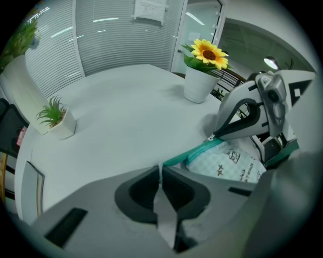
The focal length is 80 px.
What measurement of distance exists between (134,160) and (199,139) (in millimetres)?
131

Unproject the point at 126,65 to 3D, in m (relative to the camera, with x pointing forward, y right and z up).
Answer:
(0.651, -0.364, 0.696)

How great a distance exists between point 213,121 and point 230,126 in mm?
81

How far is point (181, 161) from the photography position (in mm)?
118

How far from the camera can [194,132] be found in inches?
6.26

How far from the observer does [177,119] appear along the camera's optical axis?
0.18 meters

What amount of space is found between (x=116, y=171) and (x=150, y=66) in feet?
2.44

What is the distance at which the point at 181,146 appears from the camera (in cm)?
13.6

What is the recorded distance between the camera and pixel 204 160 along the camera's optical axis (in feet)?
0.31

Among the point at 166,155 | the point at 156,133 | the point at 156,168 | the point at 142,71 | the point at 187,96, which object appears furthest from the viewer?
the point at 142,71

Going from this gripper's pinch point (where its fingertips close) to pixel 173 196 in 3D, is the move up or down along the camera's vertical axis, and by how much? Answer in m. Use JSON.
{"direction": "down", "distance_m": 0.025}

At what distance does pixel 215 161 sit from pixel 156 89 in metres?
0.27

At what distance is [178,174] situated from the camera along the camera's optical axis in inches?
3.16

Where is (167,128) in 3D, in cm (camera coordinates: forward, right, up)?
(15.8, 1.6, 0.2)

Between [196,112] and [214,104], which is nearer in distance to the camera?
[196,112]

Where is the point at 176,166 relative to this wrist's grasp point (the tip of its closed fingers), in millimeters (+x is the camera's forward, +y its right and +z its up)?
(12, 20, -12)

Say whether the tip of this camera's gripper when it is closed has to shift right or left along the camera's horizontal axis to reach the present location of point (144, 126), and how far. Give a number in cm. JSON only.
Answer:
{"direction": "left", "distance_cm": 4.0}

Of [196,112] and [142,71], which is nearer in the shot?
[196,112]

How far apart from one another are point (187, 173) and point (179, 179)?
20 mm

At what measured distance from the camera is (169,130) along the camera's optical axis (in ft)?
0.51

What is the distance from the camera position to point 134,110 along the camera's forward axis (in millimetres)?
180

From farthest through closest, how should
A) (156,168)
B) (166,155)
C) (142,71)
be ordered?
1. (142,71)
2. (166,155)
3. (156,168)

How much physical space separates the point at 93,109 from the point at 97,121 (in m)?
0.06

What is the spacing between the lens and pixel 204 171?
89mm

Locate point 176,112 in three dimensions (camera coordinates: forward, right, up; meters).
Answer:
(0.192, 0.042, 0.044)

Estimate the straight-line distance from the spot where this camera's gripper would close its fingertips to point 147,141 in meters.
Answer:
0.05

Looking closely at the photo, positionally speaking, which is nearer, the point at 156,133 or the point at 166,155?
the point at 166,155
